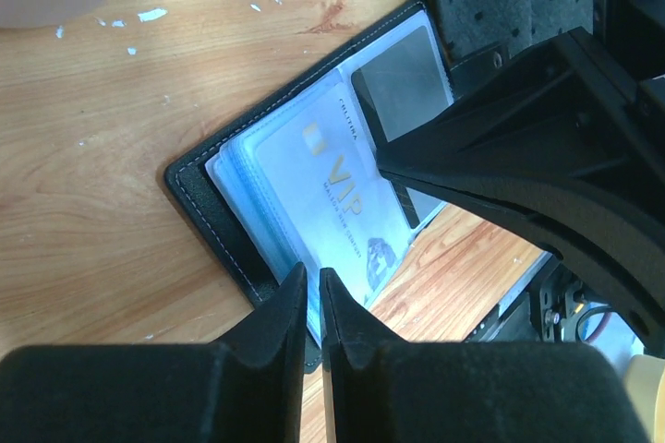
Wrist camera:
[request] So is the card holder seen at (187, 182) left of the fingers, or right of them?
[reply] Left, as far as I can tell.
